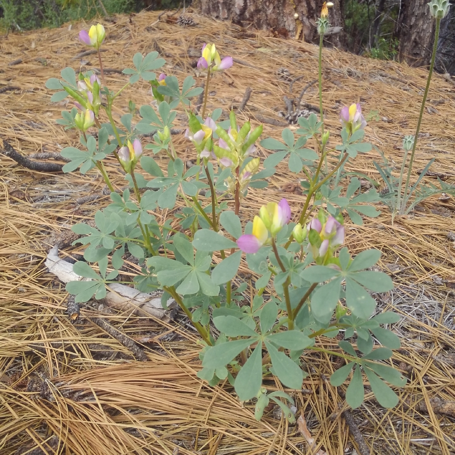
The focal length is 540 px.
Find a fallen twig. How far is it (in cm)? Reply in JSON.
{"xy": [120, 338], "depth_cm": 45.9}
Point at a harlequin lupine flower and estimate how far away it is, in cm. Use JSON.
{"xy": [265, 226], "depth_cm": 30.8}
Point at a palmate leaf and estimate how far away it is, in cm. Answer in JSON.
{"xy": [250, 375], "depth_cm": 32.1}
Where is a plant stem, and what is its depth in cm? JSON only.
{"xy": [421, 115], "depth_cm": 56.1}
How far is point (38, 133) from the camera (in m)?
0.735
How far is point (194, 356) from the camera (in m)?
0.445
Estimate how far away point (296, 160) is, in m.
0.408
